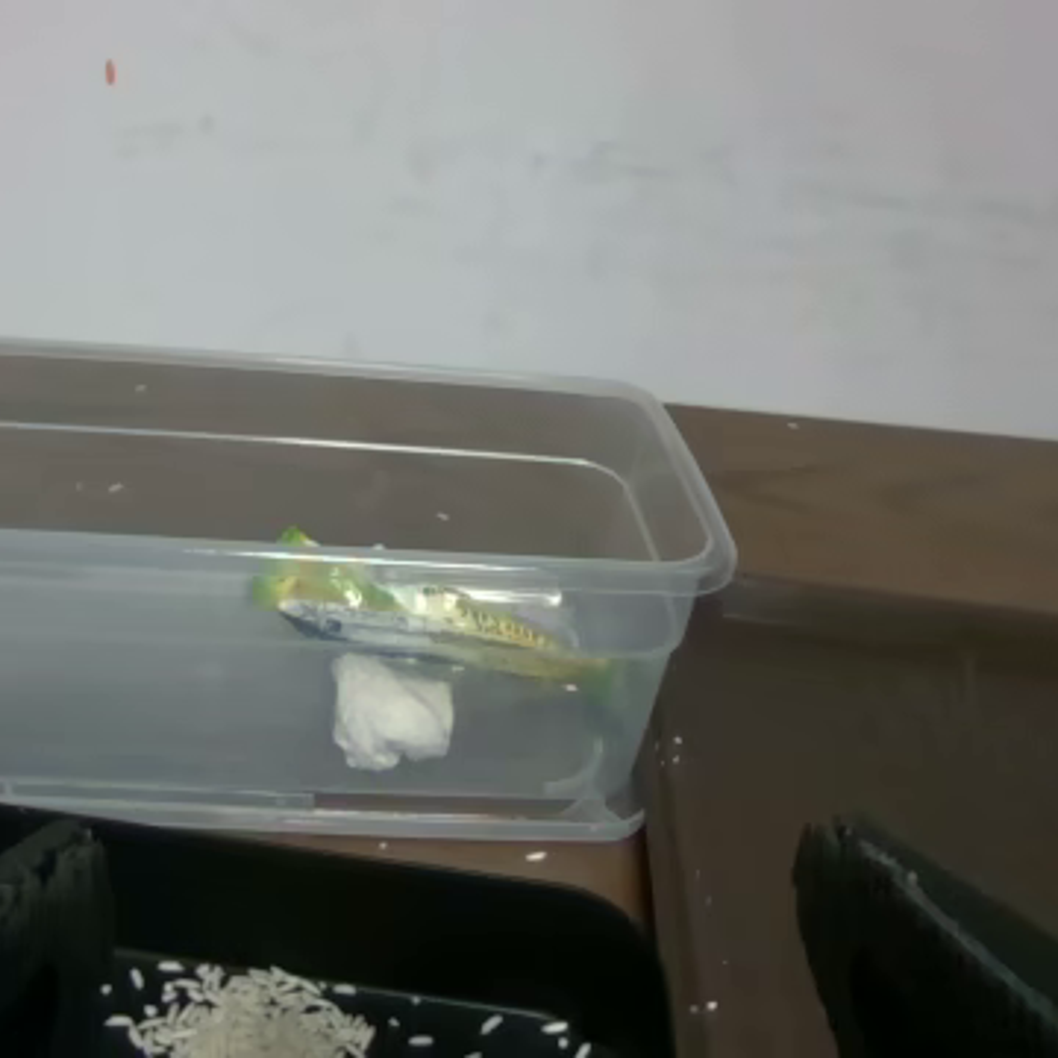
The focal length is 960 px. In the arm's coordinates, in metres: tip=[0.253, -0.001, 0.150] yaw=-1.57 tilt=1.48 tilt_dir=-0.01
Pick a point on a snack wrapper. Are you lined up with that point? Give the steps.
Snack wrapper: at (439, 615)
Going straight down, the gripper lands: below the picture
Offset right in the picture ~ 0.007 m
Offset up in the picture ~ 0.150 m
Picture right, in the arm's axes = (cos(yaw), sin(yaw)) = (cos(-1.57), sin(-1.57)) = (0.001, -1.000)
Picture up, in the arm's axes = (-sin(yaw), cos(yaw)) = (1.000, 0.001)
Move = offset right * picture right + offset up * picture up = 0.007 * (0.001, -1.000) + 0.150 * (1.000, 0.001) = (0.150, -0.007) m
Goal = tip + move = (0.253, -0.001) + (0.150, -0.007) = (0.403, -0.008) m
Distance to move = sqrt(0.150**2 + (-0.007)**2) = 0.150 m
Lined up (within 0.02 m)? 0.150 >= 0.02, so no
